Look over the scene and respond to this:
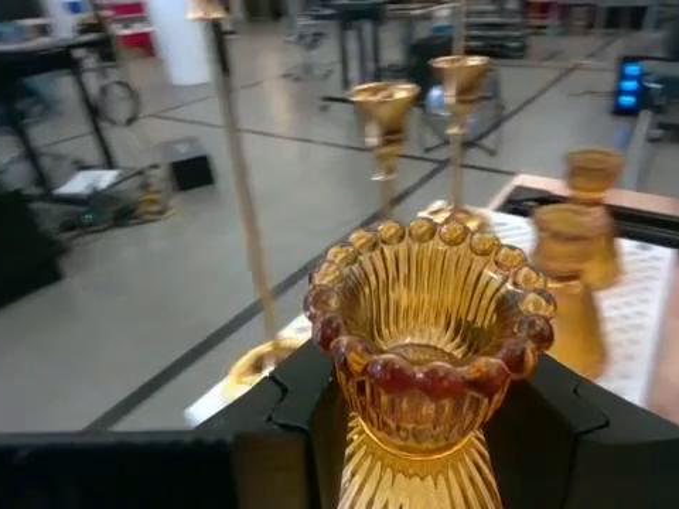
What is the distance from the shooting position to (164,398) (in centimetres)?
161.1

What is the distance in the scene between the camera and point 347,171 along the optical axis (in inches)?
126.98

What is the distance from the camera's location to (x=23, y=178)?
3.096 metres

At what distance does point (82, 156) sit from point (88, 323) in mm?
2013

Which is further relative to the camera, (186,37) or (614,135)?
(186,37)

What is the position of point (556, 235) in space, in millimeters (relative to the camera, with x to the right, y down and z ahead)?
(117, -10, 238)

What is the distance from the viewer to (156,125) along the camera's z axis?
170.77 inches

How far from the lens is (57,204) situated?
2941 millimetres

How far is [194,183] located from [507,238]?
10.224ft

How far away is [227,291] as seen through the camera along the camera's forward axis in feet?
6.977

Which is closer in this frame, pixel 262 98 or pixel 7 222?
pixel 7 222

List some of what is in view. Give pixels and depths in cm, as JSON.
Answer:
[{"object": "squat holder", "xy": [429, 332], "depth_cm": 10.0}]

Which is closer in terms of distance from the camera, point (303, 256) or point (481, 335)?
point (481, 335)

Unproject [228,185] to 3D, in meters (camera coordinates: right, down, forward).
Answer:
(-0.757, -0.471, 3.211)

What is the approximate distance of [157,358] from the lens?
5.870 ft

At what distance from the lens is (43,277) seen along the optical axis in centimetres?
232.4

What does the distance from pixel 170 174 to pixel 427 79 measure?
2268 mm

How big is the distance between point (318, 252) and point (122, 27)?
4861mm
